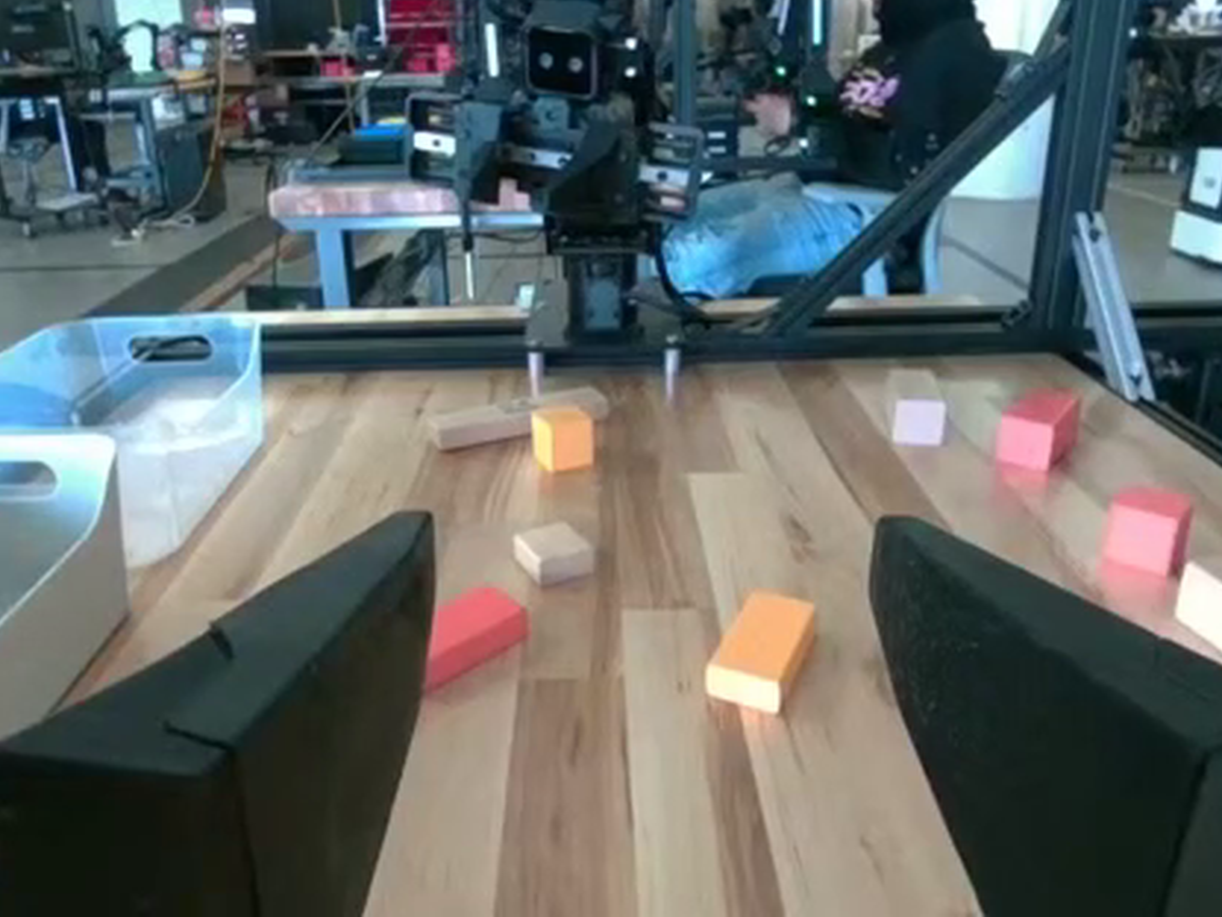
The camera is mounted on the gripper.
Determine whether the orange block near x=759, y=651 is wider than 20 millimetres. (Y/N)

Y.

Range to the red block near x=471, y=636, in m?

About 0.395 metres from the camera.

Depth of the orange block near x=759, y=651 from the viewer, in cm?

It's about 37.8 centimetres away.

